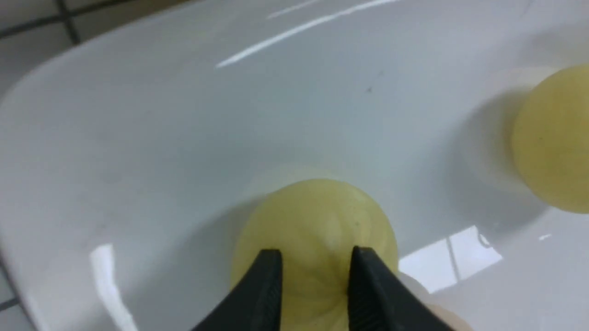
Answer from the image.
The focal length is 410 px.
**The surface at column 173, row 260 or the surface at column 455, row 146, which one's closer?**
The surface at column 173, row 260.

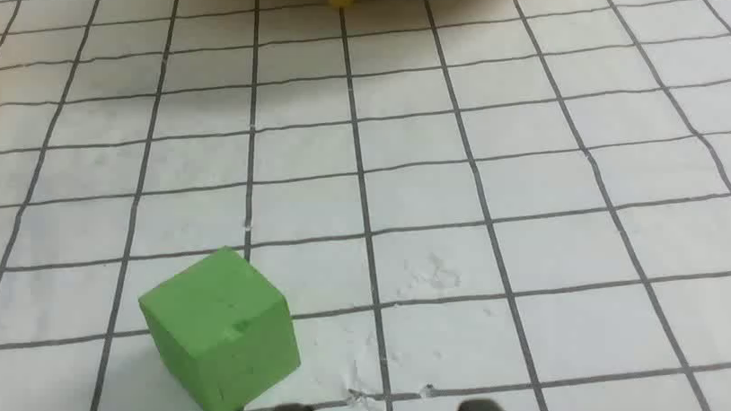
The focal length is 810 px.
**The surface at column 308, row 280 or the surface at column 140, row 73, which one's closer?**
The surface at column 308, row 280.

